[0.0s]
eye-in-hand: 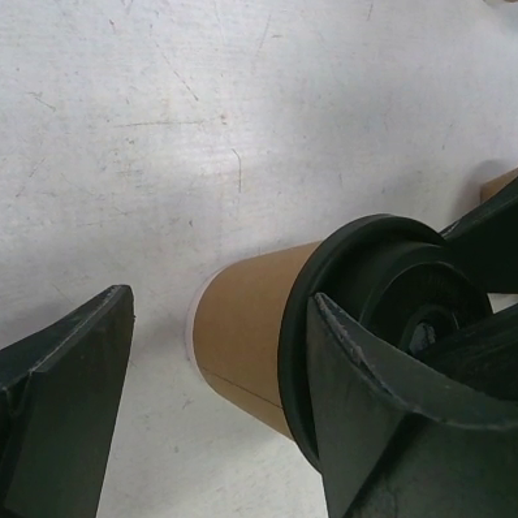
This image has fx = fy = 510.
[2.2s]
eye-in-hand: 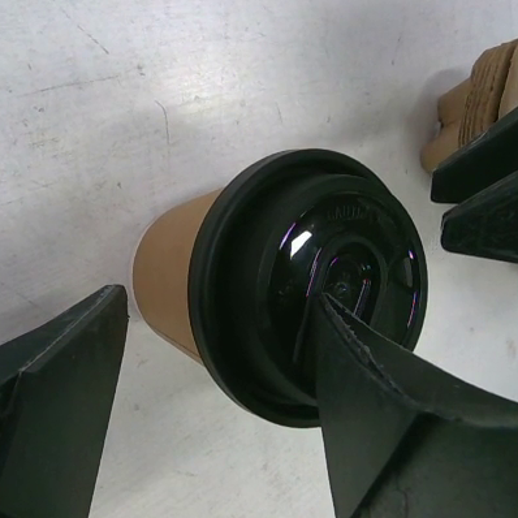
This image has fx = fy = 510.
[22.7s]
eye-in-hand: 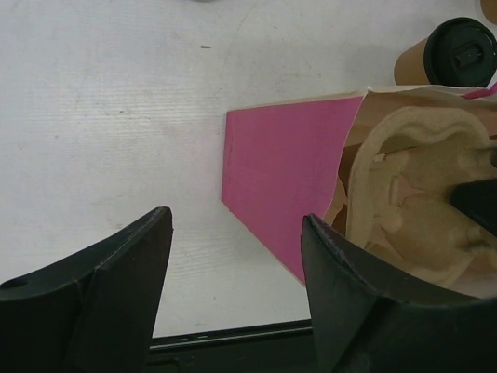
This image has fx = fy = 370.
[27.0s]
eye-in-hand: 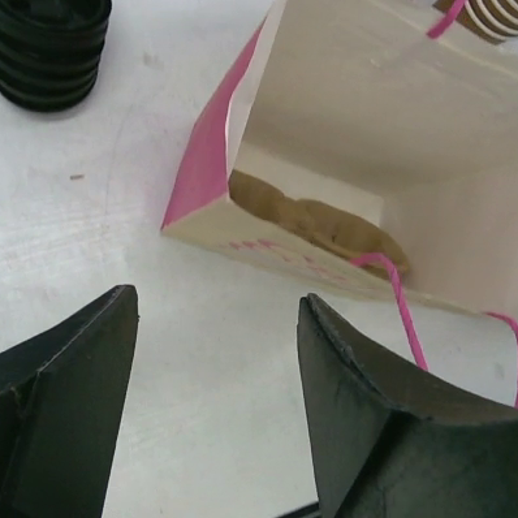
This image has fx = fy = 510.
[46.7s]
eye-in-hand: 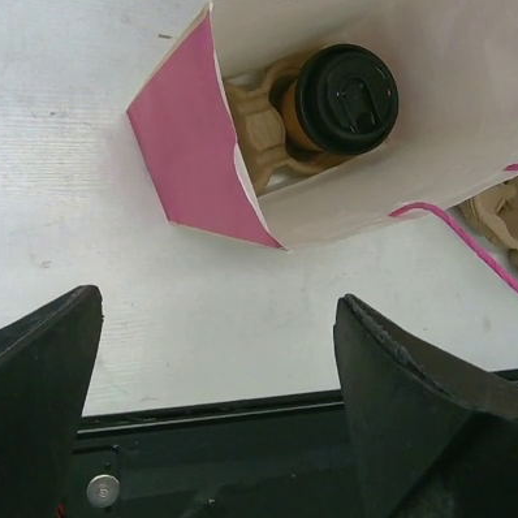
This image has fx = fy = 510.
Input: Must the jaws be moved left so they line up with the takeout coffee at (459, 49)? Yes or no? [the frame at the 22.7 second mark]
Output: no
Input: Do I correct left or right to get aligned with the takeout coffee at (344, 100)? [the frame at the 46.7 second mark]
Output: right
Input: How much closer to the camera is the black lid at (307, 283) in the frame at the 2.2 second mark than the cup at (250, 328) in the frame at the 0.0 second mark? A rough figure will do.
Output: 22 millimeters
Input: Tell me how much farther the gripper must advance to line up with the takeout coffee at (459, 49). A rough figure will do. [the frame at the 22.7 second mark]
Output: ~273 millimeters
